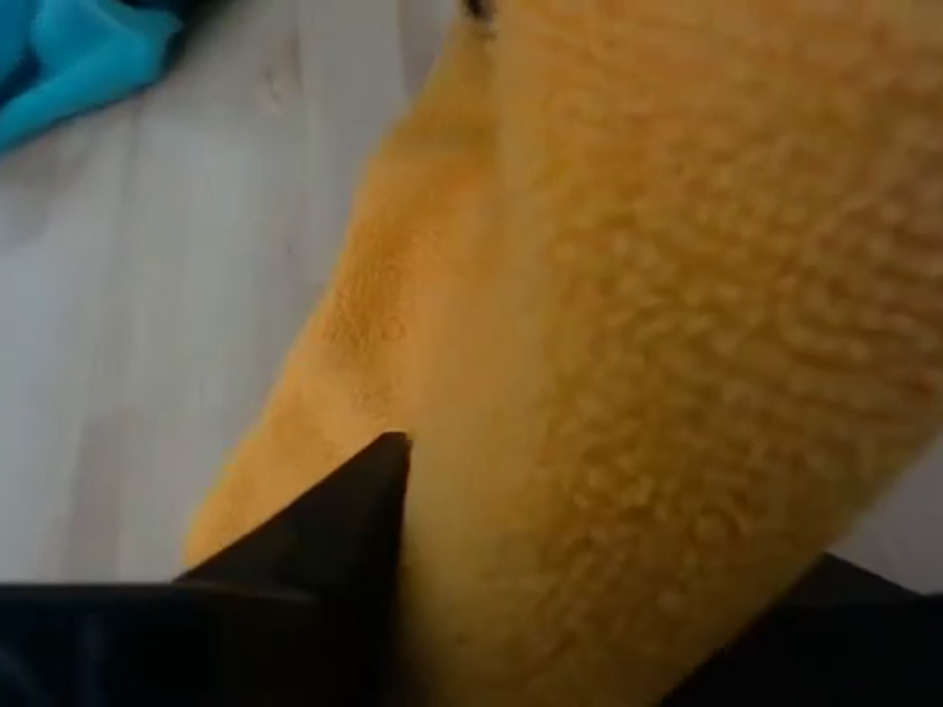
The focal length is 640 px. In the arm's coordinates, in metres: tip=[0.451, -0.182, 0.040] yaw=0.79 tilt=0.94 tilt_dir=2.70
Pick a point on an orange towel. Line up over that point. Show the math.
Orange towel: at (462, 452)
Spot straight below the gripper: (556, 517)
Gap right in the picture ≈ 0.007 m, after correcting for the viewing angle (in raw pixels, the point is left of the landing spot)
Gap up in the picture ≈ -0.010 m, after correcting for the viewing angle (in raw pixels, the point is above the landing spot)
Picture right, in the arm's axes = (cos(yaw), sin(yaw)) = (cos(0.79), sin(0.79)) = (0.704, 0.710)
Picture up, in the arm's axes = (-sin(yaw), cos(yaw)) = (-0.710, 0.704)
Move = gap right × picture right + gap up × picture up = 0.007 × (0.704, 0.710) + (-0.010) × (-0.710, 0.704) = (0.012, -0.002) m
New position = tip + move = (0.451, -0.182) + (0.012, -0.002) = (0.463, -0.184) m
Length of the move = √(0.012² + (-0.002)²) = 0.012 m
Lined up already (within 0.02 m)? 0.012 < 0.02, so yes
